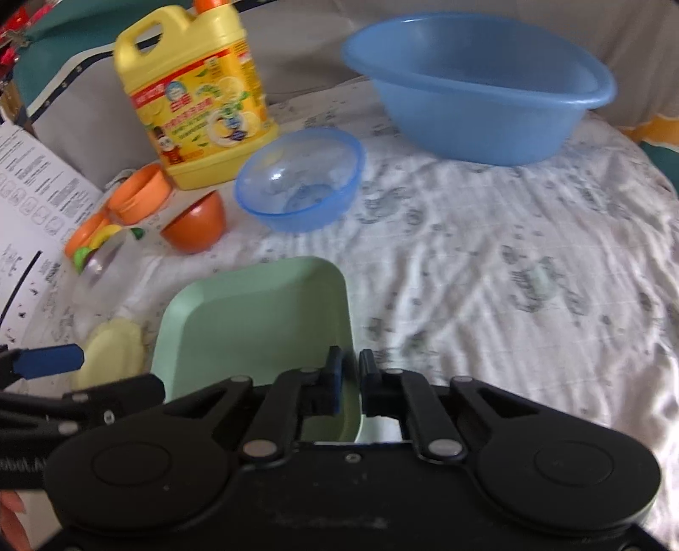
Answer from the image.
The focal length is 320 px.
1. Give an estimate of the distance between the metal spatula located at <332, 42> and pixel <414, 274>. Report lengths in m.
I can't answer that: there isn't a metal spatula in the photo.
